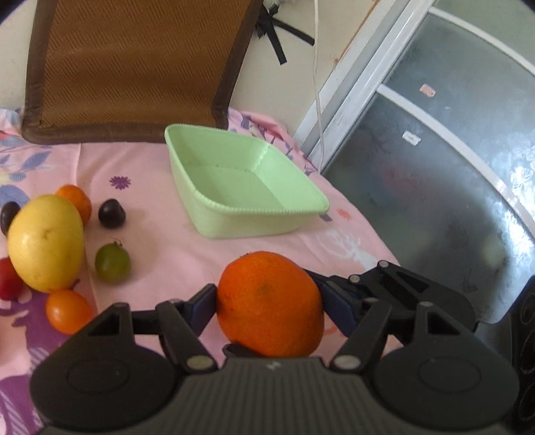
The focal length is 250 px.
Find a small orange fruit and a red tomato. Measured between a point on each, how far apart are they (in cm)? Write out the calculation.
Small orange fruit: at (270, 307), depth ≈ 11.4 cm
Red tomato: at (69, 312), depth ≈ 10.4 cm
Offset across the image ≈ 11.9 cm
Depth offset = 11.4 - 10.4 = 1.0 cm
Total distance = √(offset across the image² + depth offset²) = √(11.9² + 1.0²) = 11.9 cm
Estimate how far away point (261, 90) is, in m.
0.49
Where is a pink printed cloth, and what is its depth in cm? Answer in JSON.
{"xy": [173, 260], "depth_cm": 19.8}
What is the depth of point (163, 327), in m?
0.07
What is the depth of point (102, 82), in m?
0.27
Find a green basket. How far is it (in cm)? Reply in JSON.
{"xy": [238, 187], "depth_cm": 32.7}
